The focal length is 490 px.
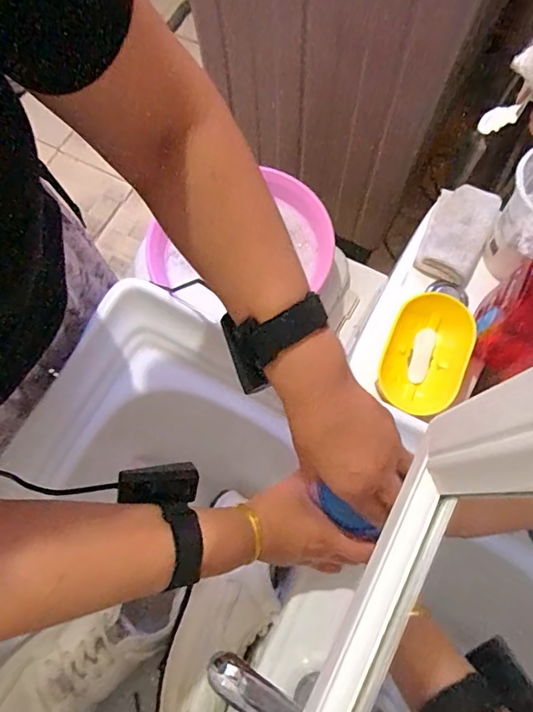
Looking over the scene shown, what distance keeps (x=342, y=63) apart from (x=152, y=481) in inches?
33.79

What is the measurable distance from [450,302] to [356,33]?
22.21 inches

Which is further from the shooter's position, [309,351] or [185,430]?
[185,430]

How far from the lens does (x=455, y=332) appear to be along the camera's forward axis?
0.590m

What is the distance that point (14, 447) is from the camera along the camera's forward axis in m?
0.633

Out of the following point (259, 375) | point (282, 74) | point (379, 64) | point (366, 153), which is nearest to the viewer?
point (259, 375)

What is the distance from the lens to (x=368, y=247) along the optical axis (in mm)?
1362

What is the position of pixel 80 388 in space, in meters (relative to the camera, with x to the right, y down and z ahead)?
(-0.240, 0.043, 0.630)

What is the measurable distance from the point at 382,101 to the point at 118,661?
1.055 meters

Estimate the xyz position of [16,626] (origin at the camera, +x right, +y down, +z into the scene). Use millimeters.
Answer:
(-151, 163, 293)

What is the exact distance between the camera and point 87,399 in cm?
63.1

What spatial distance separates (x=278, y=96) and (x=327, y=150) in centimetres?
16.2

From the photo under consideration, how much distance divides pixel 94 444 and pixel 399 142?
93.5 cm

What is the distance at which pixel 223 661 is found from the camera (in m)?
0.404

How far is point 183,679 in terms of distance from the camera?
1.679 ft

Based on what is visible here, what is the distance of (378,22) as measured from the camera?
2.663 ft

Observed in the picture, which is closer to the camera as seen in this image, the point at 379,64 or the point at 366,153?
the point at 379,64

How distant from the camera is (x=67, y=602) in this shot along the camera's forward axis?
0.312 metres

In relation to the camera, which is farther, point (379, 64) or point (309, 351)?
point (379, 64)

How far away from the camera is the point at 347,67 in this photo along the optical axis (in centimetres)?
92.5

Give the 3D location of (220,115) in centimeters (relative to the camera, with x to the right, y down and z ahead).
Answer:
(-3.1, -16.4, 33.1)

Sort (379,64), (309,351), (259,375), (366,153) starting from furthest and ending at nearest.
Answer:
(366,153) > (379,64) > (259,375) > (309,351)
